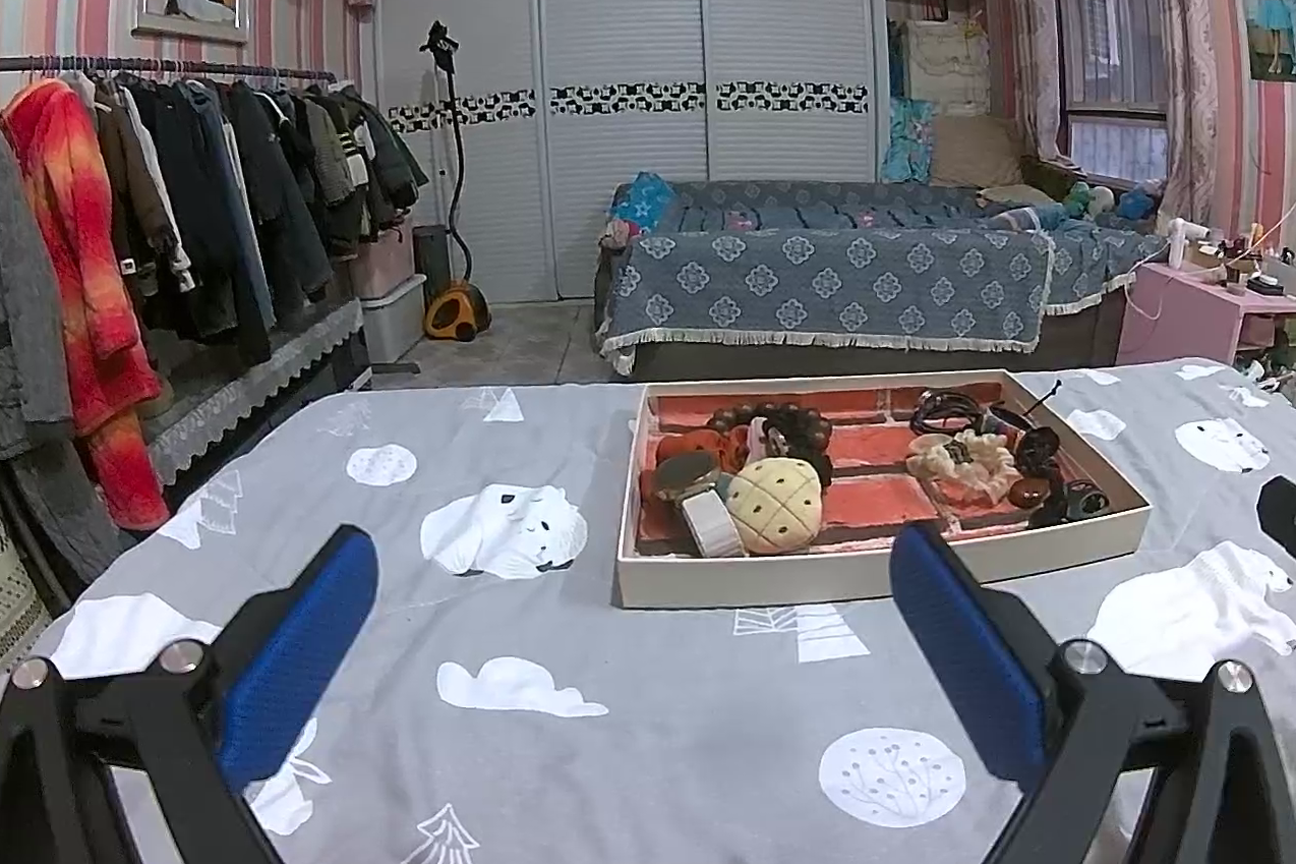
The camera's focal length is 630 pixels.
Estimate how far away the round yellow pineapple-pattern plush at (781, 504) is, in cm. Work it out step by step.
Physical size ≈ 5.2 cm
Edges: (731, 515), (821, 497)
Size in pixels = √((821 - 731)² + (515 - 497)²) = 92 px
Distance = focal length × physical size / size in pixels = 630 × 5.2 / 92 = 35.6 cm
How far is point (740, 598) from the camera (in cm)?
30.7
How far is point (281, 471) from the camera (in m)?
0.442
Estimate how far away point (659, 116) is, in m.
3.407
